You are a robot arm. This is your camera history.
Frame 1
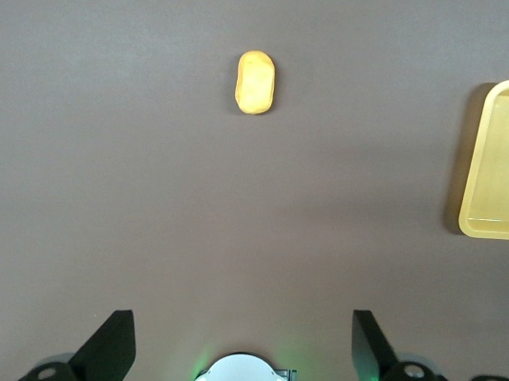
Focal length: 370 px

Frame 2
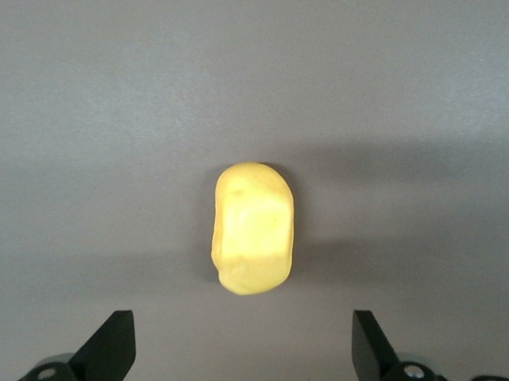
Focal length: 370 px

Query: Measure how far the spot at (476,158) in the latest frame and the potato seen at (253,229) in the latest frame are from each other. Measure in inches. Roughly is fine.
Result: 7 in
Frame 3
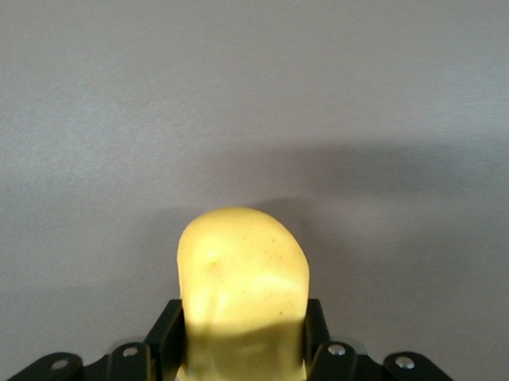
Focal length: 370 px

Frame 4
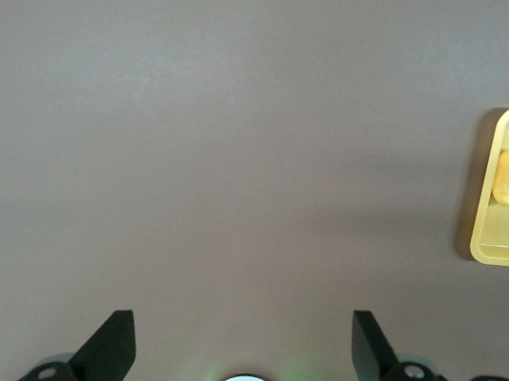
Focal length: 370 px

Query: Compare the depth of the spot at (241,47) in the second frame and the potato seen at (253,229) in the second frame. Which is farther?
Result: the spot at (241,47) in the second frame
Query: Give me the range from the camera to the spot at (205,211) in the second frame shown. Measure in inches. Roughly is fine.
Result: 11 in
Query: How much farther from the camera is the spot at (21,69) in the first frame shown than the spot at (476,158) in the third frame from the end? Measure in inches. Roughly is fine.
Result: 13 in
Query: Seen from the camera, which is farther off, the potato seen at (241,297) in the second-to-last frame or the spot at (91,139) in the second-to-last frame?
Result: the spot at (91,139) in the second-to-last frame
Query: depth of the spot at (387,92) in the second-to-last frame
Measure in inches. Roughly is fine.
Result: 8 in
